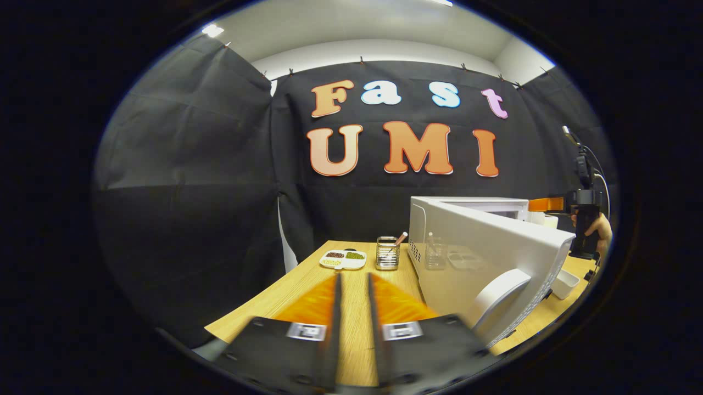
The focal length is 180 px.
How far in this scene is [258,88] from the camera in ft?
2.683

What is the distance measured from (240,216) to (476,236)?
839 millimetres

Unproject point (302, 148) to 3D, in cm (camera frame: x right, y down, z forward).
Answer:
(-29.6, -36.2, 100.2)

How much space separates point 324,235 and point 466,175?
911 mm

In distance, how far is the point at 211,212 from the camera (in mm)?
531

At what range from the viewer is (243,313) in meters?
0.238

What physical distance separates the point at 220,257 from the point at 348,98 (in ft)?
3.851

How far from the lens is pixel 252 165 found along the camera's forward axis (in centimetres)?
79.4

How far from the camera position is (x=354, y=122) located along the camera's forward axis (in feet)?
2.982

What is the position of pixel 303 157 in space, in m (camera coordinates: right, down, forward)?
(-0.289, -0.294, 1.004)

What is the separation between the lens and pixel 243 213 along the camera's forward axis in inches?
27.78

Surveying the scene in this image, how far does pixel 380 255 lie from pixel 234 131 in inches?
35.76

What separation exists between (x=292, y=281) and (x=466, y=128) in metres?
1.134

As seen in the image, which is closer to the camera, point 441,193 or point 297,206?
point 441,193

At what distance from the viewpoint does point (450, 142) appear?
787mm

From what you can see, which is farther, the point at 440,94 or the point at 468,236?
the point at 440,94

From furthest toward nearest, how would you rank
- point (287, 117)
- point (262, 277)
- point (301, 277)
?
1. point (287, 117)
2. point (262, 277)
3. point (301, 277)

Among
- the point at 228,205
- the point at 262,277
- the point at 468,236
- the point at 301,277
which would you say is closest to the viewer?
the point at 468,236

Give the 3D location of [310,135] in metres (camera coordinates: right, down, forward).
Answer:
(-0.243, -0.439, 0.964)

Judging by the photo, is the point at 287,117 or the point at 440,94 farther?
the point at 287,117

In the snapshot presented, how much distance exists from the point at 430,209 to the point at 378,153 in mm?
592

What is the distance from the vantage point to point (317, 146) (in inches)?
37.81

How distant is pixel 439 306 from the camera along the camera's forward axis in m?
0.232
